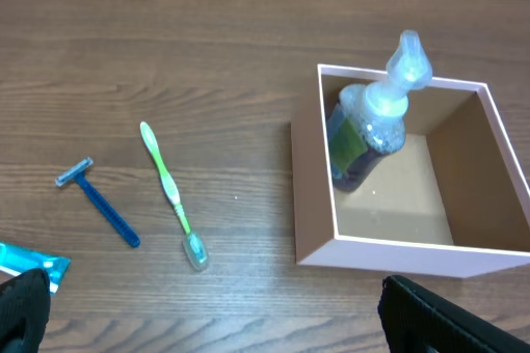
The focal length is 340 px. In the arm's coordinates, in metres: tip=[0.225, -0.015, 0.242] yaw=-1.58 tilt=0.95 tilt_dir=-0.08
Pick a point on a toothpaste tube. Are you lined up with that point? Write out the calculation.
Toothpaste tube: pixel (11, 259)
Going straight down, the gripper lands at: (189, 329)
Error right in the picture ≈ -0.170 m
Error up in the picture ≈ 0.056 m
Picture right, in the arm's axes = (cos(yaw), sin(yaw)) = (cos(-1.58), sin(-1.58)) = (-0.009, -1.000)
Picture up, in the arm's axes = (-sin(yaw), cos(yaw)) = (1.000, -0.009)
Move = error right * picture right + error up * picture up = -0.170 * (-0.009, -1.000) + 0.056 * (1.000, -0.009) = (0.058, 0.169) m
Target = tip + move = (0.225, -0.015) + (0.058, 0.169) = (0.283, 0.154) m
Distance to move = sqrt(0.058^2 + 0.169^2) = 0.179 m
Lined up (within 0.02 m)? 0.179 >= 0.02, so no
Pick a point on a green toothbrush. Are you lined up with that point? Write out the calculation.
Green toothbrush: pixel (193, 245)
Going straight down, the gripper lands at: (189, 329)
Error right in the picture ≈ 0.000 m
Error up in the picture ≈ 0.074 m
Picture right, in the arm's axes = (cos(yaw), sin(yaw)) = (cos(-1.58), sin(-1.58)) = (-0.009, -1.000)
Picture up, in the arm's axes = (-sin(yaw), cos(yaw)) = (1.000, -0.009)
Move = error right * picture right + error up * picture up = 0.000 * (-0.009, -1.000) + 0.074 * (1.000, -0.009) = (0.074, -0.001) m
Target = tip + move = (0.225, -0.015) + (0.074, -0.001) = (0.299, -0.016) m
Distance to move = sqrt(0.074^2 + (-0.001)^2) = 0.074 m
Lined up (within 0.02 m)? 0.074 >= 0.02, so no
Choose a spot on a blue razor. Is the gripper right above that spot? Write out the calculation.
Blue razor: pixel (74, 174)
Going straight down, the gripper lands at: (189, 329)
Error right in the picture ≈ -0.131 m
Error up in the picture ≈ 0.149 m
Picture right, in the arm's axes = (cos(yaw), sin(yaw)) = (cos(-1.58), sin(-1.58)) = (-0.009, -1.000)
Picture up, in the arm's axes = (-sin(yaw), cos(yaw)) = (1.000, -0.009)
Move = error right * picture right + error up * picture up = -0.131 * (-0.009, -1.000) + 0.149 * (1.000, -0.009) = (0.150, 0.130) m
Target = tip + move = (0.225, -0.015) + (0.150, 0.130) = (0.375, 0.115) m
Distance to move = sqrt(0.150^2 + 0.130^2) = 0.198 m
Lined up (within 0.02 m)? 0.198 >= 0.02, so no
